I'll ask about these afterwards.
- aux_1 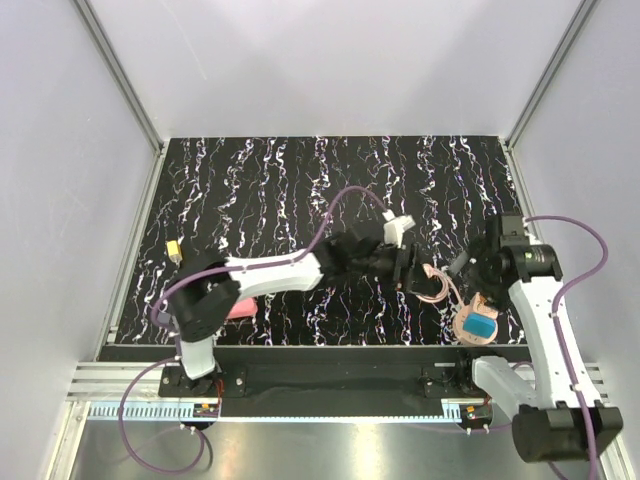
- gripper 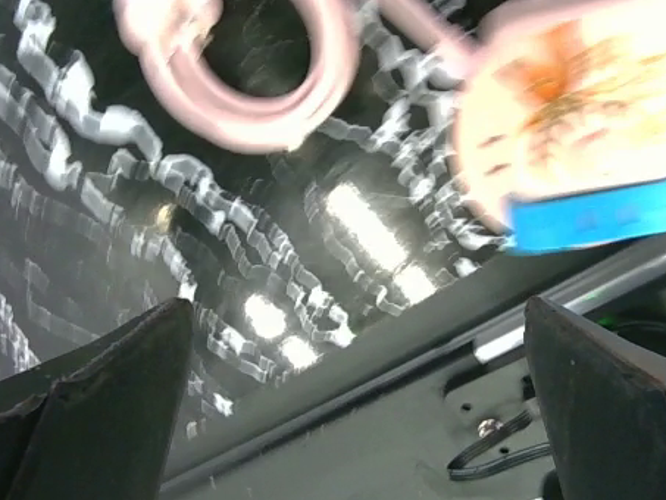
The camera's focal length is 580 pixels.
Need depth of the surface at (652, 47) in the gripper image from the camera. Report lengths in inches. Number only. 6.0
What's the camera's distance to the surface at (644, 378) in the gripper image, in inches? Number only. 3.5
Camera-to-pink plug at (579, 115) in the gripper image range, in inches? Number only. 6.5
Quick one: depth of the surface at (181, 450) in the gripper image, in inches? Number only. 16.6
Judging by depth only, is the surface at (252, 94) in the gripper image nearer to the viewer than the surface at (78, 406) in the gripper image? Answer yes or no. no
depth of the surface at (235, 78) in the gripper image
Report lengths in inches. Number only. 10.8
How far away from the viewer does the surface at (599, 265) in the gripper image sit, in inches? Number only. 11.9
